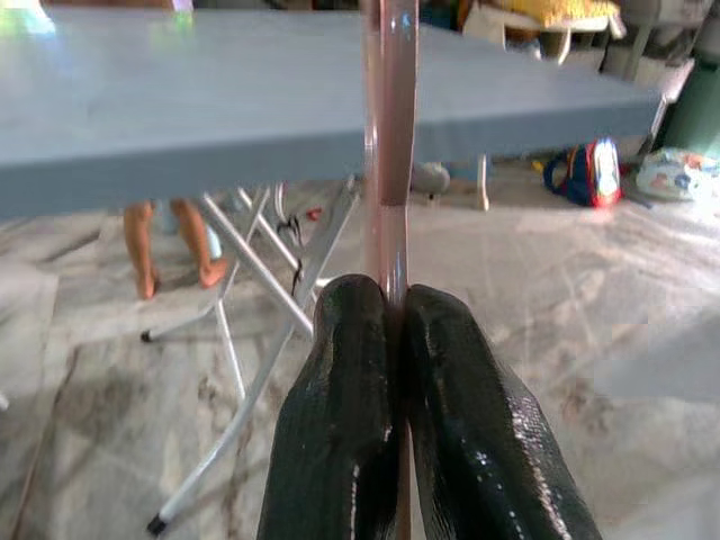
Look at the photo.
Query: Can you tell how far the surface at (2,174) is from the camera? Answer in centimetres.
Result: 28.4 centimetres.
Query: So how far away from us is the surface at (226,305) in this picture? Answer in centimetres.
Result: 130.0 centimetres.
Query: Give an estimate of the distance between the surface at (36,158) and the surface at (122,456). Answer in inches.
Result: 32.5 inches.
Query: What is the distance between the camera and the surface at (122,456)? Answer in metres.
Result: 0.920 metres.
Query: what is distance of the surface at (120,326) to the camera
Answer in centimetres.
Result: 121.2 centimetres.
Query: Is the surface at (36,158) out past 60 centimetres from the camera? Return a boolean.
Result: False
